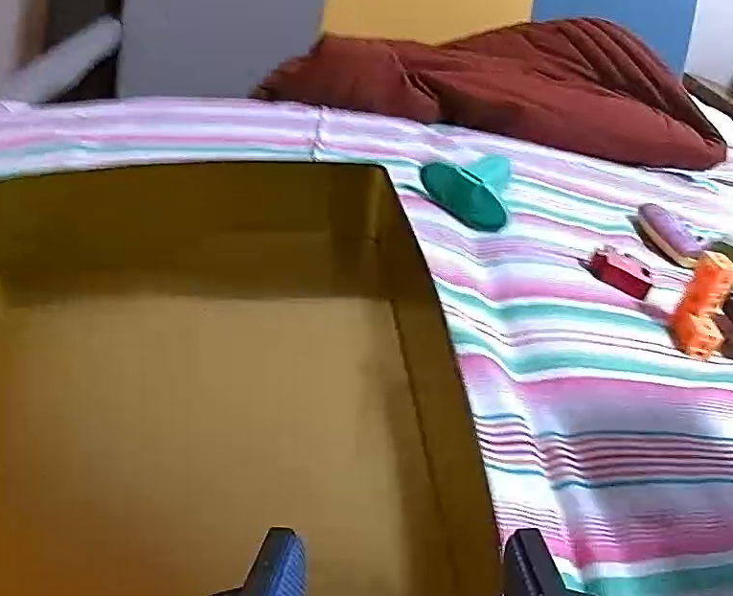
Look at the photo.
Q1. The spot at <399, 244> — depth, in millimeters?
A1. About 303mm.

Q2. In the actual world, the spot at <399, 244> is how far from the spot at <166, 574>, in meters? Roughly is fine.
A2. About 0.19m.

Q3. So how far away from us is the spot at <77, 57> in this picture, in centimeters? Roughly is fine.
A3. About 80cm.

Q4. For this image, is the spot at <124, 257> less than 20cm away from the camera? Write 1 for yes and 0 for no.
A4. 0

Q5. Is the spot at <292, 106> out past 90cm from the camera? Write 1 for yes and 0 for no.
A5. 0

